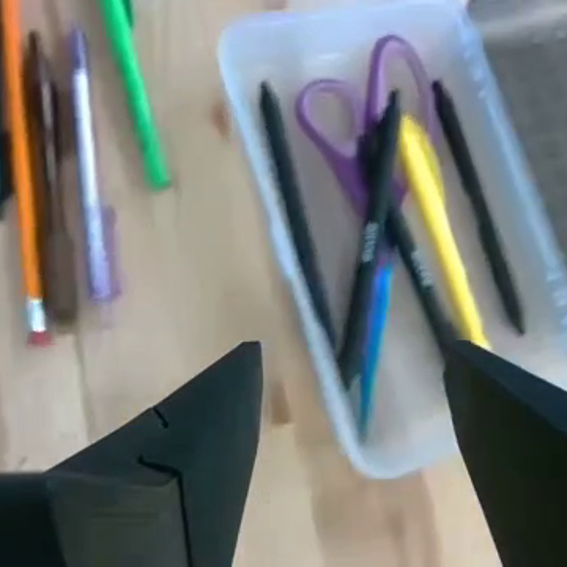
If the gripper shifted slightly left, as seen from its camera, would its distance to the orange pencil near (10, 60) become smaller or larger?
Smaller
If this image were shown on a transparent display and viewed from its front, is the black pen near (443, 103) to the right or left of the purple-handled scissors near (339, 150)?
Right
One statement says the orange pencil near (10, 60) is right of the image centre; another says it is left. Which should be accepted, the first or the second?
The second
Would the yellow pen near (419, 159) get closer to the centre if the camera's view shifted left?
No
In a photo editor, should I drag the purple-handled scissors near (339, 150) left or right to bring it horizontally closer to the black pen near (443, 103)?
Right
